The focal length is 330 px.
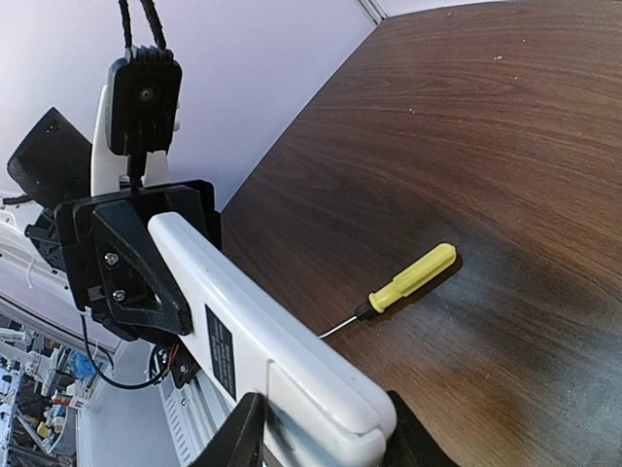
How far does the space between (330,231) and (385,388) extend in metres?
0.192

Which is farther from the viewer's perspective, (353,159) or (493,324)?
(353,159)

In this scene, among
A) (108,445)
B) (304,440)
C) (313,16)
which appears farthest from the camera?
(313,16)

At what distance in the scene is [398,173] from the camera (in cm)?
35.3

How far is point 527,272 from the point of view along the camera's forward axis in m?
0.209

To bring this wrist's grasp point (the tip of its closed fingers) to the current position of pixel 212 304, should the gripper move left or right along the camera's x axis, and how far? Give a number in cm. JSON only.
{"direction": "left", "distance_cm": 3.4}

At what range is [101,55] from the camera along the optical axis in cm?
44.0

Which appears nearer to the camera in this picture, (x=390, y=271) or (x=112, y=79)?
(x=112, y=79)

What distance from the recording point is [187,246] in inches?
4.49

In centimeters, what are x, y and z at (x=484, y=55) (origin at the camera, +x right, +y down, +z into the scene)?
(22.6, -23.5, 35.9)

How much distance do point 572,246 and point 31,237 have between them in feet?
1.505

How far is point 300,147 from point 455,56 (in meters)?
0.285

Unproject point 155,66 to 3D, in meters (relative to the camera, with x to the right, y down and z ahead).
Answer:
(-0.075, -0.077, 0.128)

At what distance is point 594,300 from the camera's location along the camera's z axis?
0.164 m

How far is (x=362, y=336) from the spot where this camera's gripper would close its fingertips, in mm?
192

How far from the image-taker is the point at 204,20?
0.517 meters

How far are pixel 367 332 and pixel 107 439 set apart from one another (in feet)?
1.943

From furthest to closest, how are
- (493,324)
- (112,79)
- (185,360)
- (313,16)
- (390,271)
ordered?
(313,16) > (185,360) > (390,271) > (493,324) > (112,79)

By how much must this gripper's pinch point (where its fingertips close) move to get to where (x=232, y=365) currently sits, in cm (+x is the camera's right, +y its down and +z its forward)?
(-2.8, -1.2, 0.5)

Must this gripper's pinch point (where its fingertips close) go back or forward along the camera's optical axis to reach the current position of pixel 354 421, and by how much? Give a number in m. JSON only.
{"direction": "back", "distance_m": 0.029}

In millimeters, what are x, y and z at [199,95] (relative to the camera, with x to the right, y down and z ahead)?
(-220, -257, 563)

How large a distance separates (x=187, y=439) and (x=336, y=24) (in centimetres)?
83.4

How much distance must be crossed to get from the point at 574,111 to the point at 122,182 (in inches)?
14.87

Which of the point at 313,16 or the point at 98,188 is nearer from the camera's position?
the point at 98,188

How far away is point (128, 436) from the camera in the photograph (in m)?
0.429

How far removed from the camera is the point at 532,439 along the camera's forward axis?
0.148 m

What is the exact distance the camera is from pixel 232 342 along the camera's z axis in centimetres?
9.3
